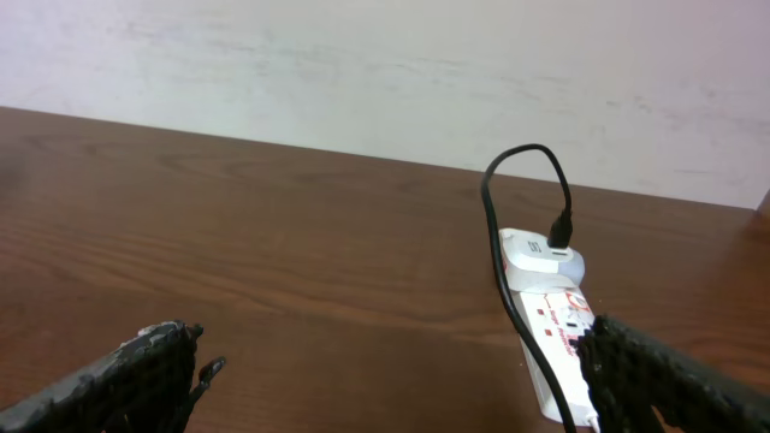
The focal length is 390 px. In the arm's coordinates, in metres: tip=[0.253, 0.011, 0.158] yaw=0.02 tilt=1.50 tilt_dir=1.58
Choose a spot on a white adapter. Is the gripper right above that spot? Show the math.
White adapter: at (544, 270)
Going straight down, the gripper lands: below the image
Error right in the image ≈ 0.148 m
Error up in the image ≈ 0.203 m
Image right, in the arm's axes = (cos(yaw), sin(yaw)) = (cos(0.02), sin(0.02)) = (1.000, 0.020)
Image up, in the arm's axes = (-sin(yaw), cos(yaw)) = (-0.020, 1.000)
Move = error right × image right + error up × image up = 0.148 × (1.000, 0.020) + 0.203 × (-0.020, 1.000) = (0.144, 0.206) m
Target = tip + move = (0.253, 0.011) + (0.144, 0.206) = (0.397, 0.217) m
Length of the move = √(0.144² + 0.206²) = 0.251 m
Lined up (within 0.02 m)? 0.251 ≥ 0.02, so no
